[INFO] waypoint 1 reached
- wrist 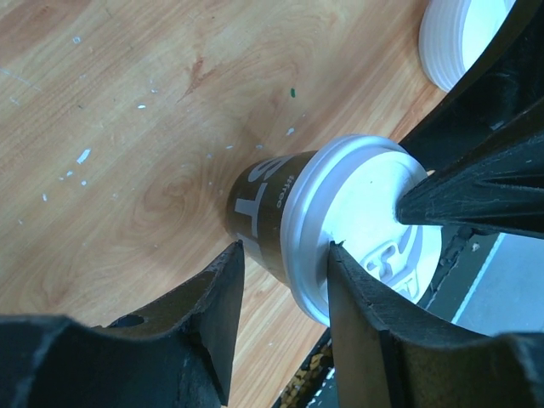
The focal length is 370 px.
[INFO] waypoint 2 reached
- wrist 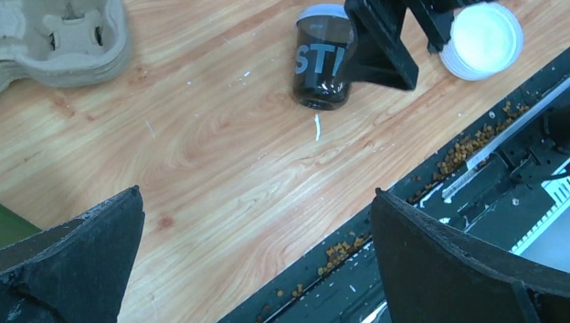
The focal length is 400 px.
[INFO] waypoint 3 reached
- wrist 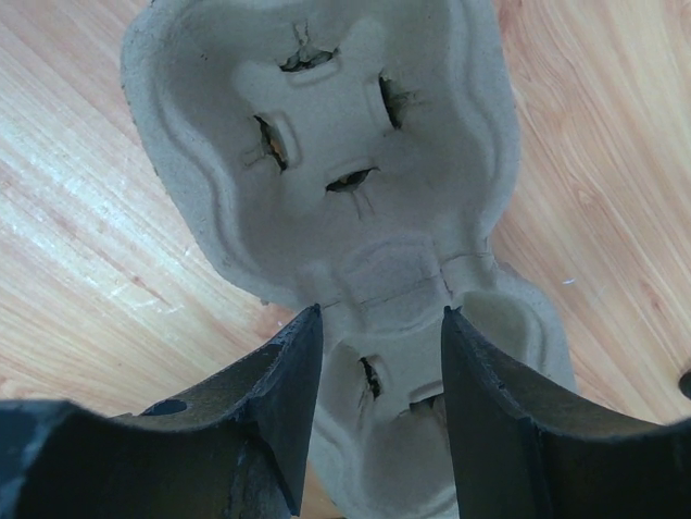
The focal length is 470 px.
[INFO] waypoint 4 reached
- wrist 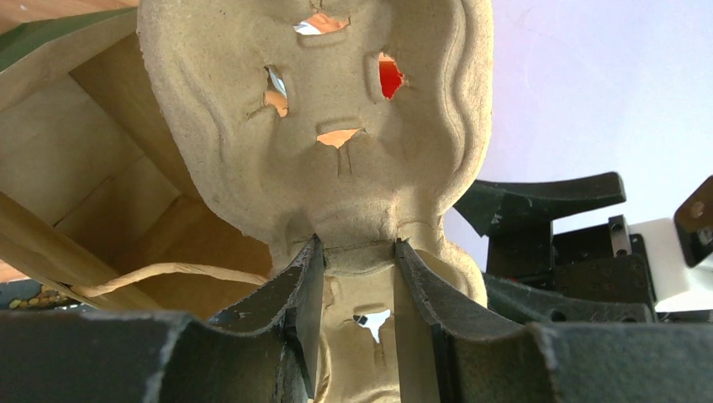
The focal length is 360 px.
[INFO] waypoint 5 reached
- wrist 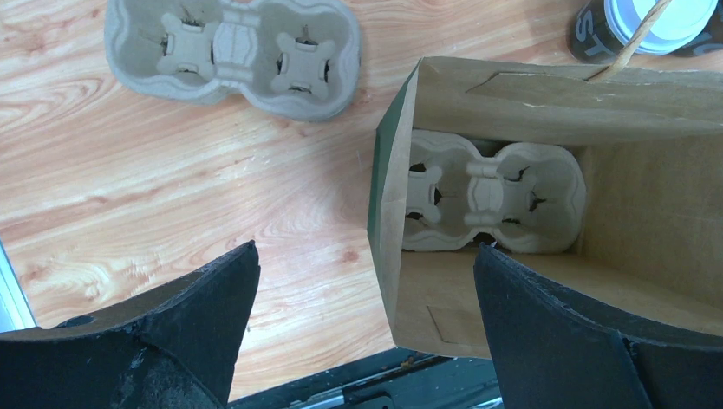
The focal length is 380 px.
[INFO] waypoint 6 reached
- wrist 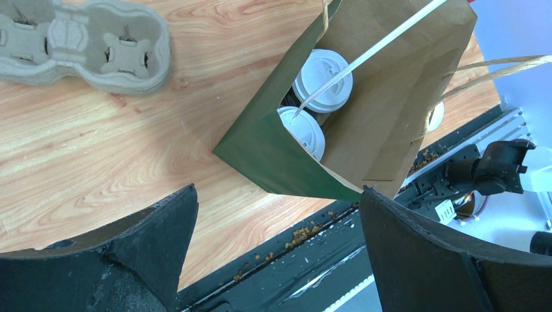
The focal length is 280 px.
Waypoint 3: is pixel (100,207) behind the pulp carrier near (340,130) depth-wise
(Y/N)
Y
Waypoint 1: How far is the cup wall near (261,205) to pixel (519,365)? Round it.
I get 15 centimeters.
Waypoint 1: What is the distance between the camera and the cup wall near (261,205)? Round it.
Around 18 centimeters.
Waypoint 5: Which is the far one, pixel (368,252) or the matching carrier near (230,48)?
I think pixel (368,252).
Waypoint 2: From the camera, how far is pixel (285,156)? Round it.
It's about 47 centimeters away.
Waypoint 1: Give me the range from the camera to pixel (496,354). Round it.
Close to 3 centimeters.
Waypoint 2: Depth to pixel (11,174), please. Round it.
Roughly 39 centimeters.
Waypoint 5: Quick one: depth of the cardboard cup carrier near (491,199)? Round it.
Around 36 centimeters.
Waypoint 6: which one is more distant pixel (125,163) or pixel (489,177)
The farther one is pixel (489,177).
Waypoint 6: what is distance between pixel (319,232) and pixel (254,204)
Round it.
About 13 centimeters.
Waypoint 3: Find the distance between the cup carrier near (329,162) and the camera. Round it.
Depth: 18 centimeters.
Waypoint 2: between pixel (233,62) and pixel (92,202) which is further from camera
Pixel (233,62) is deeper.
